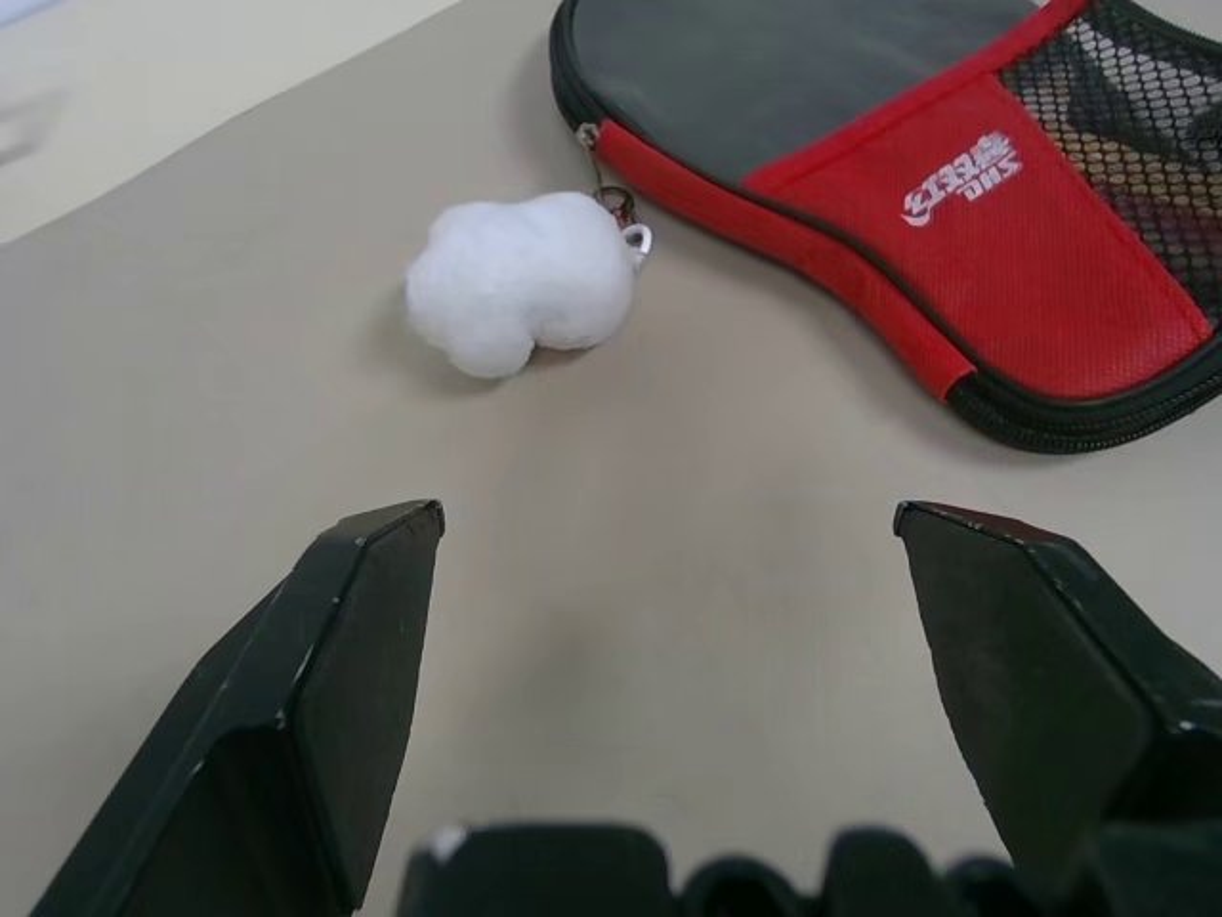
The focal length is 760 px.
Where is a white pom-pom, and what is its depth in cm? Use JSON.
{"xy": [510, 277], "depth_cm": 18.7}
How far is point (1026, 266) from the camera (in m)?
0.195
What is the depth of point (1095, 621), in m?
0.066
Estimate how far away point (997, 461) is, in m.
0.184
